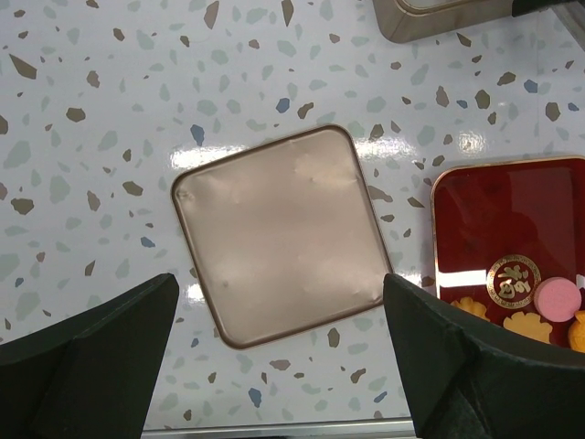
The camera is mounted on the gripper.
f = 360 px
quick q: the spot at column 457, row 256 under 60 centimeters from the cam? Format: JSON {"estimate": true}
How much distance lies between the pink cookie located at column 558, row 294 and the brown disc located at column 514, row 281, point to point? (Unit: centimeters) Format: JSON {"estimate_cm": 4.3}
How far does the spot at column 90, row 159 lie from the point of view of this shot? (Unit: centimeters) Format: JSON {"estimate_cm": 35.3}
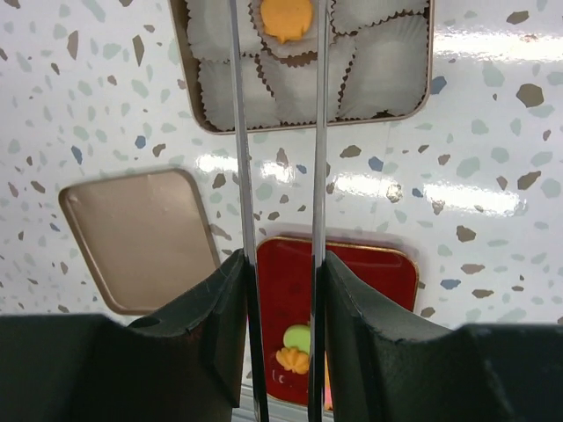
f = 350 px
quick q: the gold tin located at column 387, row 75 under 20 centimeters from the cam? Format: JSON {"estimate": false}
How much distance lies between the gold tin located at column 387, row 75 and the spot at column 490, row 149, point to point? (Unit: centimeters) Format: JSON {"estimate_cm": 10.9}
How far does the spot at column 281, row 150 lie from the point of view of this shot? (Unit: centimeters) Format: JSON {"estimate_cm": 33.6}
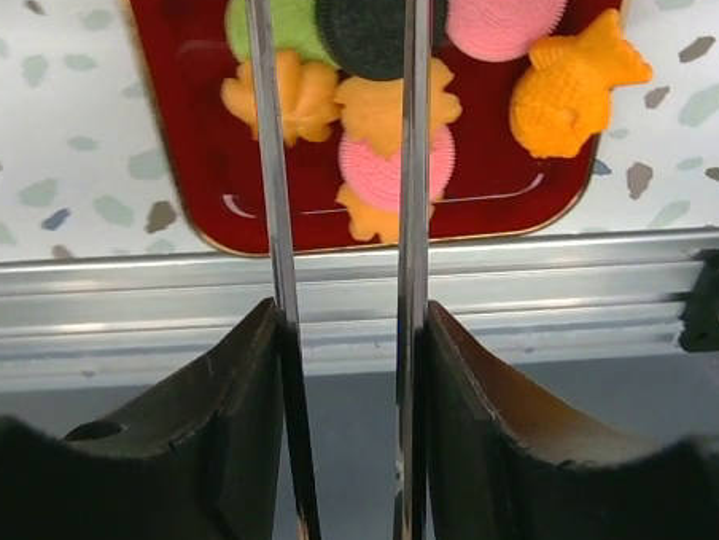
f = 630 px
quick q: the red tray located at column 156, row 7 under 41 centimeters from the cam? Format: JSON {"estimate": true}
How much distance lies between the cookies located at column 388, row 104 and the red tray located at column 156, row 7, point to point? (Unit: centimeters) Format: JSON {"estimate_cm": 8.7}
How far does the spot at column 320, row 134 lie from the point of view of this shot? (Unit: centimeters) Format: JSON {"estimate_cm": 23.6}
